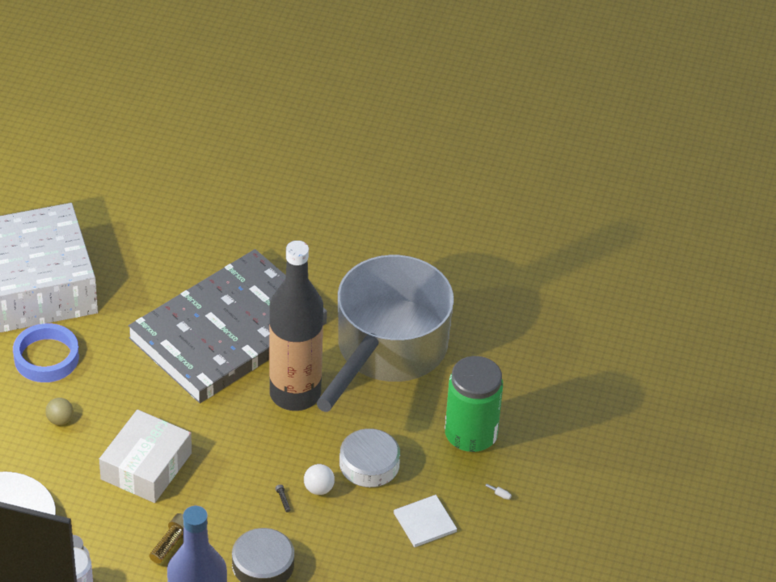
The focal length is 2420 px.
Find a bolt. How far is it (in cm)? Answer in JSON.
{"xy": [283, 497], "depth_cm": 339.6}
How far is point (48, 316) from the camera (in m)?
3.60
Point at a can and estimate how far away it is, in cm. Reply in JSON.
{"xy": [369, 457], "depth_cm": 341.8}
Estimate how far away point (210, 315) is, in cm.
360.0
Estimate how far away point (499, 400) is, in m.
3.42
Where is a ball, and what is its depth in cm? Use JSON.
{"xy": [59, 411], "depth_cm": 345.4}
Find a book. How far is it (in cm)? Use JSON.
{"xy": [213, 326], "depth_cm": 358.5}
